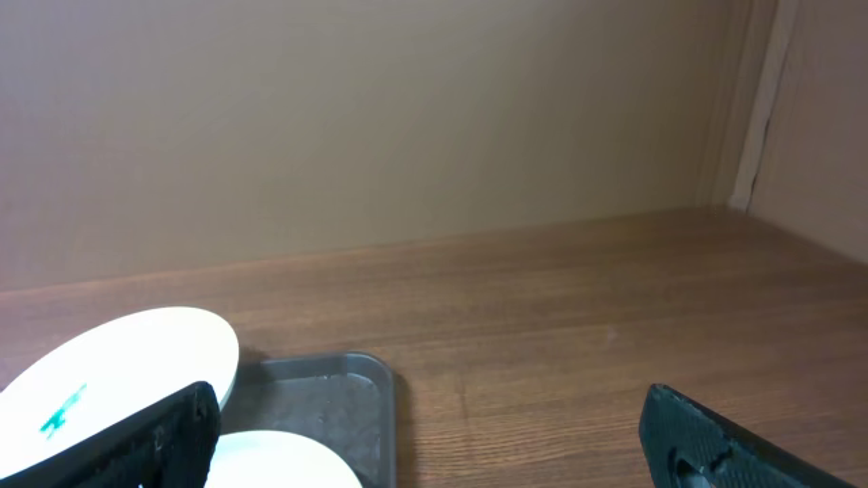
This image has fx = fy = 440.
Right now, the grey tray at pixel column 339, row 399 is 0.289 metres from the gripper tips.
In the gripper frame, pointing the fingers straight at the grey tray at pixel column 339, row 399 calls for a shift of 0.075 metres left and 0.194 metres down.
